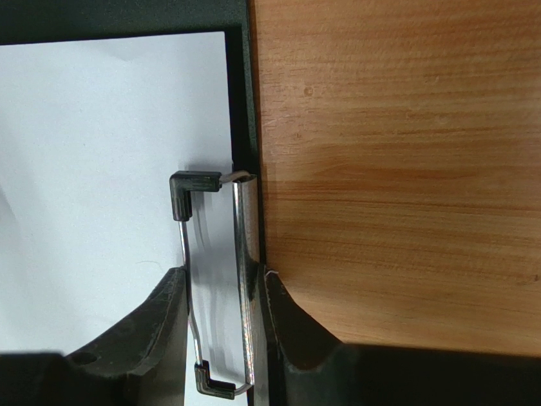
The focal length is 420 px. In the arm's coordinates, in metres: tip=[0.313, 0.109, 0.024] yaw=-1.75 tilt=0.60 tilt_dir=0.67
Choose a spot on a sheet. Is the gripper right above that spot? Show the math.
Sheet: at (27, 139)
Going straight down, the gripper lands at: (223, 270)
Gap right in the image: about -0.097 m
Gap up in the image: about 0.037 m
Image right, in the arm's axes = (cos(yaw), sin(yaw)) = (cos(-1.75), sin(-1.75)) = (-0.178, -0.984)
Image up, in the arm's axes = (-sin(yaw), cos(yaw)) = (0.984, -0.178)
Move = gap right * image right + gap up * image up = -0.097 * (-0.178, -0.984) + 0.037 * (0.984, -0.178) = (0.054, 0.089) m
Goal = tip + move = (0.313, 0.109) + (0.054, 0.089) = (0.367, 0.198) m
Length of the move = sqrt(0.054^2 + 0.089^2) = 0.104 m
Lined up (within 0.02 m)? 0.104 >= 0.02, so no
